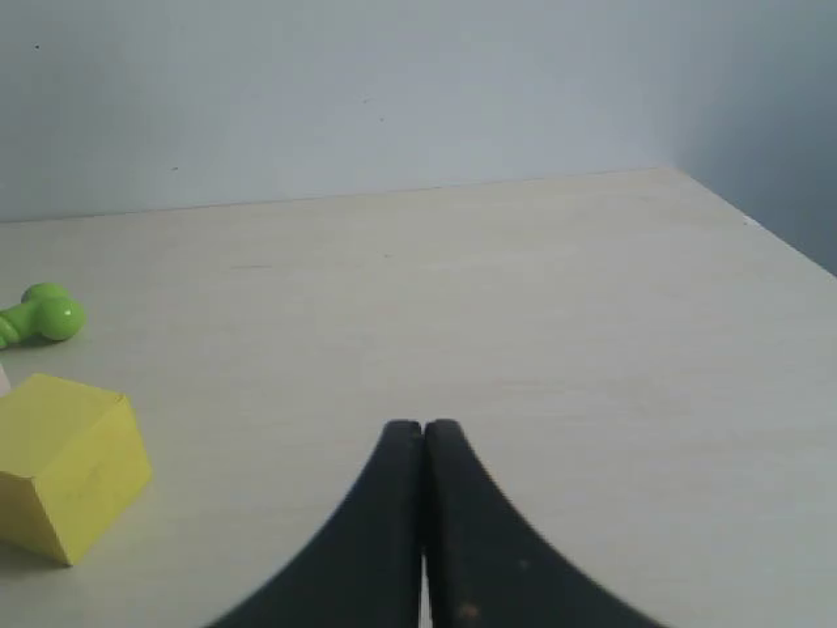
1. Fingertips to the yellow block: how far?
24.9 centimetres
